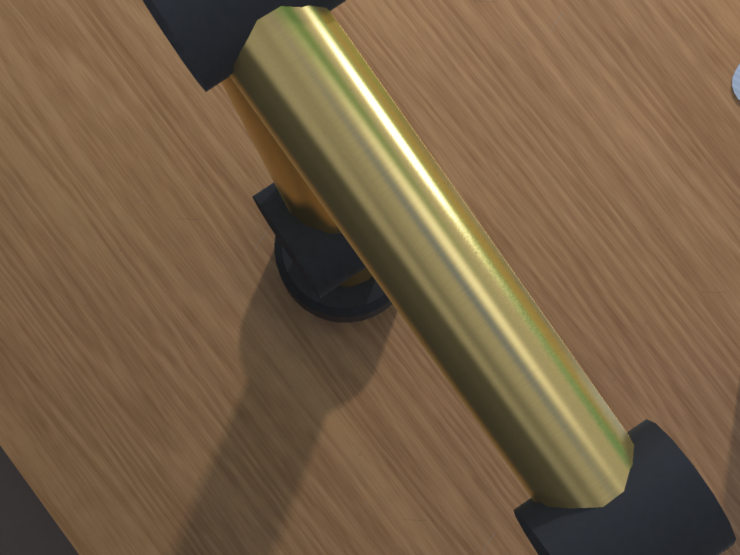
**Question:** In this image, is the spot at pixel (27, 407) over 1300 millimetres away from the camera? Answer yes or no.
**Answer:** no

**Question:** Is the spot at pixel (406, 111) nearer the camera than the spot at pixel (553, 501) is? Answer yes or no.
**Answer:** no

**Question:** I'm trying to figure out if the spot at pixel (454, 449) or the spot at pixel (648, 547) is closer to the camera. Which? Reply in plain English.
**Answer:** The spot at pixel (648, 547).

